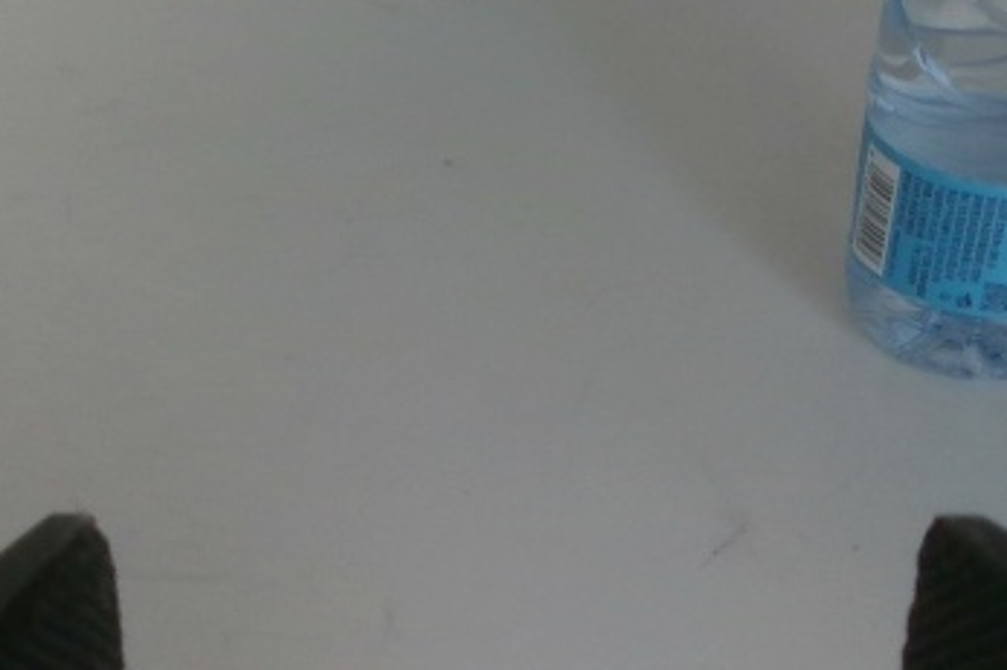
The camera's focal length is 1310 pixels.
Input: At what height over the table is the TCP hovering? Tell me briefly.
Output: The fingertips are 13.9cm off the table.
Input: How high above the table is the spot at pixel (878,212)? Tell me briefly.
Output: The spot at pixel (878,212) is 4.8cm above the table.
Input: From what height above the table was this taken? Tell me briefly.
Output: The camera is 23.4cm above the table.
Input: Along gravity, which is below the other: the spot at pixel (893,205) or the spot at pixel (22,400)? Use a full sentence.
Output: Of the spot at pixel (893,205) and the spot at pixel (22,400), the spot at pixel (22,400) is lower.
